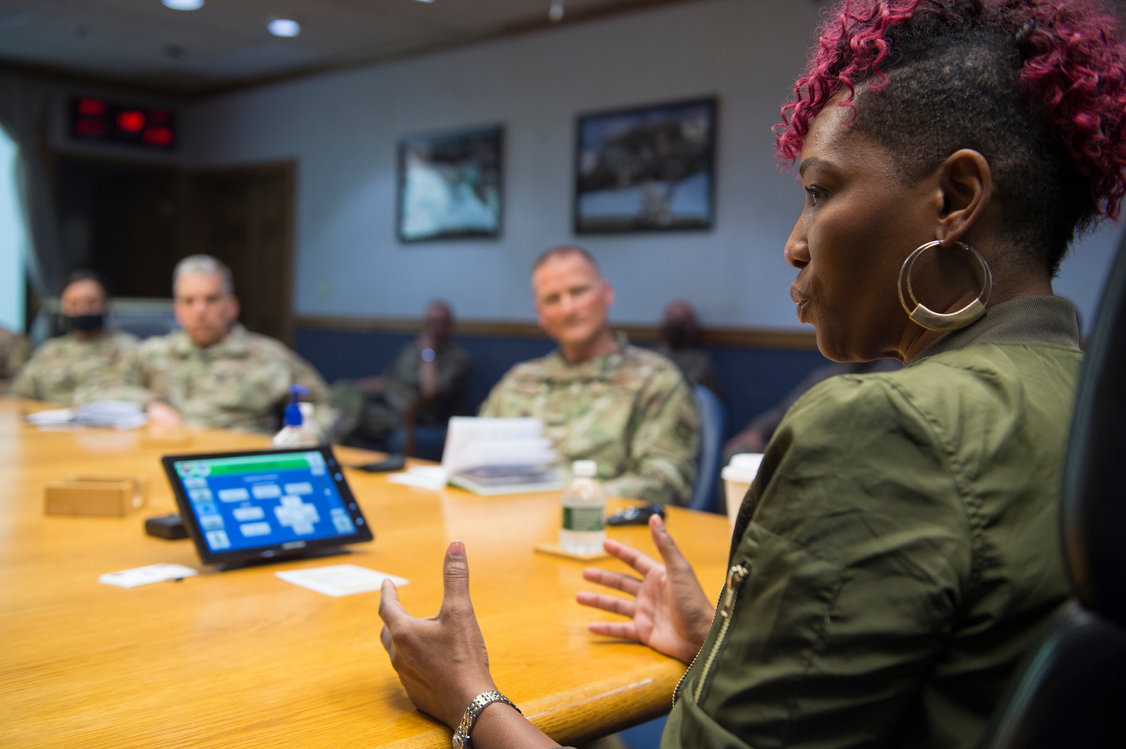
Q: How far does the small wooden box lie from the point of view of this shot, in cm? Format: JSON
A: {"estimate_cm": 301}
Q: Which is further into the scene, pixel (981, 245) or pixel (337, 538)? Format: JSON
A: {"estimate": "pixel (337, 538)"}
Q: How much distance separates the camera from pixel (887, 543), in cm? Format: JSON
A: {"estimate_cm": 167}
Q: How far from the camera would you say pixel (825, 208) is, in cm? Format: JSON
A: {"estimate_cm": 188}
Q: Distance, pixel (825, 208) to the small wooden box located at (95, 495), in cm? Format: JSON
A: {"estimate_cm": 178}
